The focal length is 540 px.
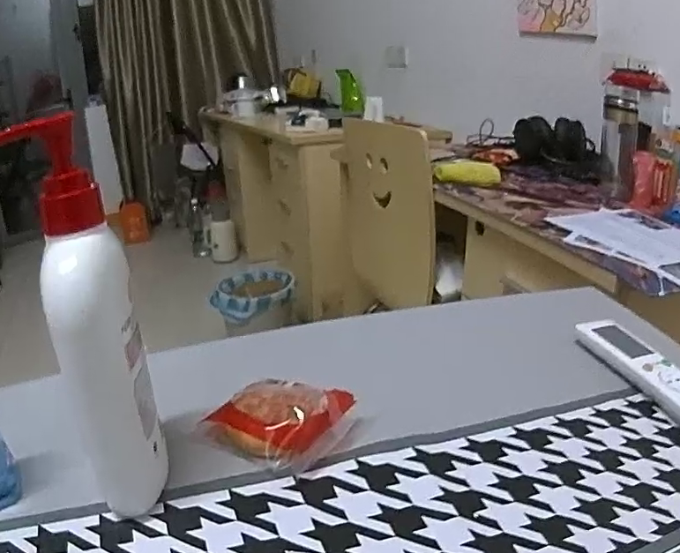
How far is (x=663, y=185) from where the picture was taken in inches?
38.39

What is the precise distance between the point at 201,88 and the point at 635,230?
3.194 m

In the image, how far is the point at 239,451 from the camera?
297 mm

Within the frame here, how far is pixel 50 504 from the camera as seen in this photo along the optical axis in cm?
25.0

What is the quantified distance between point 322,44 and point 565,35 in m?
1.754

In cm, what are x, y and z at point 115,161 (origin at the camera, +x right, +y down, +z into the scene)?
(-146.2, -84.4, 341.8)

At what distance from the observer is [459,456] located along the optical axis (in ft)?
0.970

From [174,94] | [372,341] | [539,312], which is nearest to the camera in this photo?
[372,341]

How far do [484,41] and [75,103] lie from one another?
9.175 feet

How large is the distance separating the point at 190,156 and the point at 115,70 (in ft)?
3.117

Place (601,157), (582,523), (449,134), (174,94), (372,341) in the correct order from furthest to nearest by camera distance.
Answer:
(174,94), (449,134), (601,157), (372,341), (582,523)

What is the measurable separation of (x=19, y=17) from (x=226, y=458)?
3.856 metres

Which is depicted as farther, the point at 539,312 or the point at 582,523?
the point at 539,312

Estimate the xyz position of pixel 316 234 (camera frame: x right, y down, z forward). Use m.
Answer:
(-0.076, -0.141, 1.797)

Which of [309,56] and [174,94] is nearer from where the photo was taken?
[309,56]

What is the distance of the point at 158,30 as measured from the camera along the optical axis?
3.183 m

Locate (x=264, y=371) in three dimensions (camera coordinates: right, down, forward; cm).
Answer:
(-5.4, 6.7, 37.8)

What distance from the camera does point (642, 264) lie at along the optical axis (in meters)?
0.639

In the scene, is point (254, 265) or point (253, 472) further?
point (254, 265)

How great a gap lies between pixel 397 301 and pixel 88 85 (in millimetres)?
3085

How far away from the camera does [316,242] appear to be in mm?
1807

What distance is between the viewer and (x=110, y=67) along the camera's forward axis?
10.296ft

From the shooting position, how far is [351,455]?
29.4 cm
